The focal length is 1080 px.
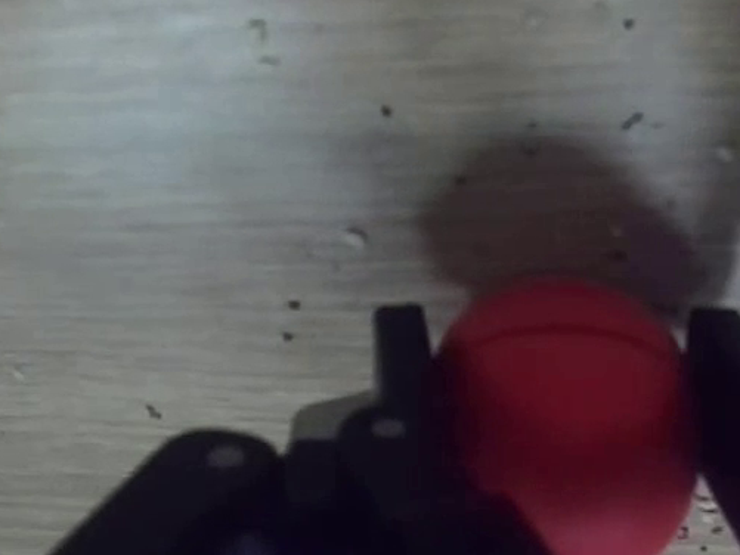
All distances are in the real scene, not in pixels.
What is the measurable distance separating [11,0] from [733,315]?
0.112 meters

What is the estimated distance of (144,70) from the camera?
152 millimetres

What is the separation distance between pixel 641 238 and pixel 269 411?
0.262 feet

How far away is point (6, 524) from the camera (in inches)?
9.82

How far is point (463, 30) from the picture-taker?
0.141 m

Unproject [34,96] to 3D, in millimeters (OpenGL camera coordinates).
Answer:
(-49, 27, -158)

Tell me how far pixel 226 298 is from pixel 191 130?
0.117 ft

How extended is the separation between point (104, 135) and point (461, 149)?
0.175ft

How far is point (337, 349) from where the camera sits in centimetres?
19.0

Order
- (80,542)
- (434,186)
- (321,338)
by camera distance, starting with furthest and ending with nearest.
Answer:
1. (321,338)
2. (434,186)
3. (80,542)

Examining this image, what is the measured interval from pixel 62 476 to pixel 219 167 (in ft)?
0.329

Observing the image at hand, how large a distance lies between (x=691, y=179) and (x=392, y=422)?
0.059m

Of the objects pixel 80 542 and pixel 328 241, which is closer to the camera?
pixel 80 542

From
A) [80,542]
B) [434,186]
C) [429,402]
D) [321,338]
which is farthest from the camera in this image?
[321,338]

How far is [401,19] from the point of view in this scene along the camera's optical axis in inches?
5.54

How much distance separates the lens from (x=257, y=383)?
199 mm

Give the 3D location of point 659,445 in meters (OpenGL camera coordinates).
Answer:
(0.039, -0.023, -0.148)

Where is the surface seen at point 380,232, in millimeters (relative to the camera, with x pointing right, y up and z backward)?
(2, 7, -168)

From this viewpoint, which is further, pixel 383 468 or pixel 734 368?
pixel 734 368

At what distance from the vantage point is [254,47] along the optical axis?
14.7cm

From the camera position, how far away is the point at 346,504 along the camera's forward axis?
120 mm

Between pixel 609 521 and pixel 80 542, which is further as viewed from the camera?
pixel 609 521

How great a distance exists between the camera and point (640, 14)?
0.135m
